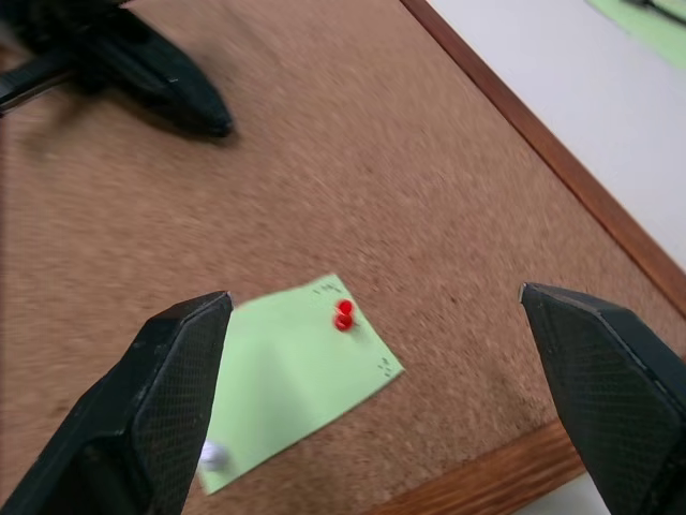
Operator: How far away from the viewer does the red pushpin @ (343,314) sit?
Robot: 0.164 m.
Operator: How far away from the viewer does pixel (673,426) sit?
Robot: 0.057 m.
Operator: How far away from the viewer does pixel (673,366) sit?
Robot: 0.063 m.
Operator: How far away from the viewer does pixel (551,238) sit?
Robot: 0.202 m.
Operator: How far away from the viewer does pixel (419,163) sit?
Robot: 0.218 m.
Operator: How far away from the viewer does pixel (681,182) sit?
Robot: 0.246 m.
